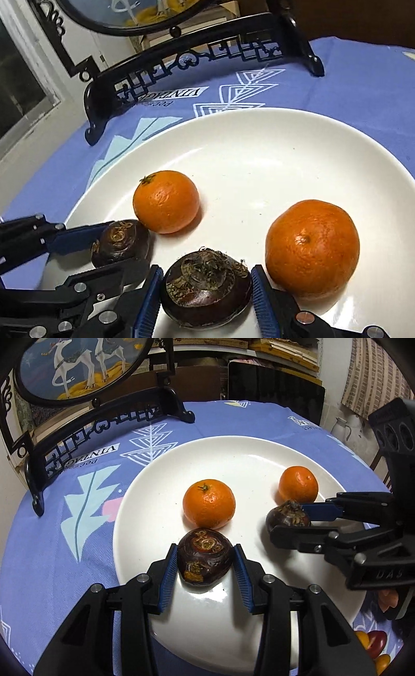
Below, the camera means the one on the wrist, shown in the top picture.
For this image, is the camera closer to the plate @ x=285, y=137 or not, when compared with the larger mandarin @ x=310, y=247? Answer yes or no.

No.

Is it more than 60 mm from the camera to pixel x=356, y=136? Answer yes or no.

Yes.

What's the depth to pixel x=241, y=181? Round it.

18 cm.

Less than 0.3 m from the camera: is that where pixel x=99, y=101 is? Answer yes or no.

No.

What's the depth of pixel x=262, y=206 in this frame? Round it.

16 cm.

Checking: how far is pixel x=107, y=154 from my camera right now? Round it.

31 cm.

